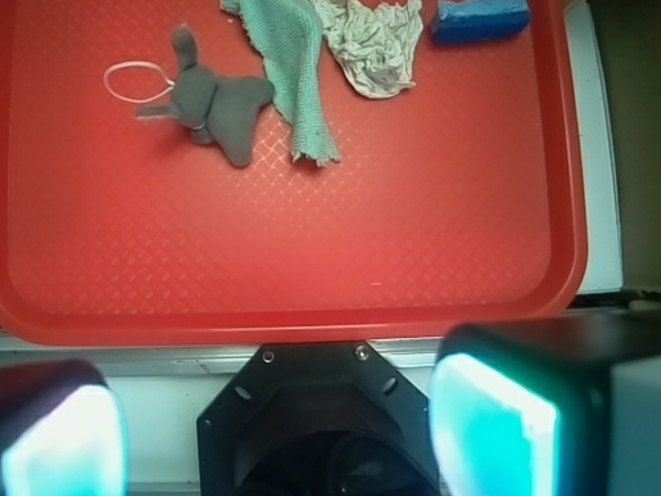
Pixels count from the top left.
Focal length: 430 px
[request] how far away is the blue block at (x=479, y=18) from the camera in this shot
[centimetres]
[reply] 27.2 centimetres
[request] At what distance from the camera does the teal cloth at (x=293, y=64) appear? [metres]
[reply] 0.269 metres
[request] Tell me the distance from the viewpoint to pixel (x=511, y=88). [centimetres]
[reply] 30.4 centimetres
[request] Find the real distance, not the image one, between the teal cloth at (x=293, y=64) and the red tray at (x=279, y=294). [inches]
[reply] 5.9 inches
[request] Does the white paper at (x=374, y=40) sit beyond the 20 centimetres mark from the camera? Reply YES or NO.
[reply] YES
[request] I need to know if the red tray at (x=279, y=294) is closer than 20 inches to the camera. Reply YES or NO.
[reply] YES
